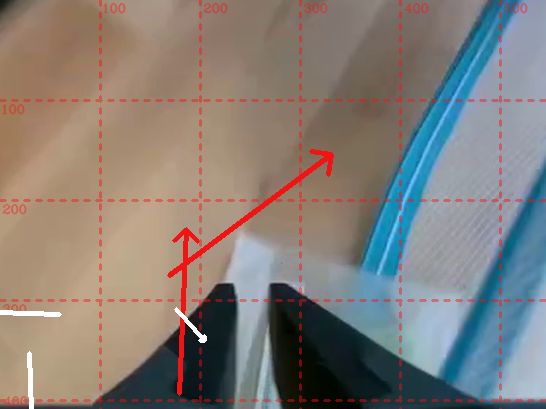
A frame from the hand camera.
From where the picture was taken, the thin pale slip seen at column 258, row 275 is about 19.1cm away.
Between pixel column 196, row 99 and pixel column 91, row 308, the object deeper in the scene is pixel column 196, row 99.
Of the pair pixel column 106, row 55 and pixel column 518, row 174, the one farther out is pixel column 518, row 174.
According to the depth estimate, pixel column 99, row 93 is 19.9cm from the camera.
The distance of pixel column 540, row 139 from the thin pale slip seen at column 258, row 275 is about 16.7cm.
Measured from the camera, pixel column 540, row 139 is 25.9cm away.
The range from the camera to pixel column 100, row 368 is 16.1cm.
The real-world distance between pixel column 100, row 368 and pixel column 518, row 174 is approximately 21.1cm.
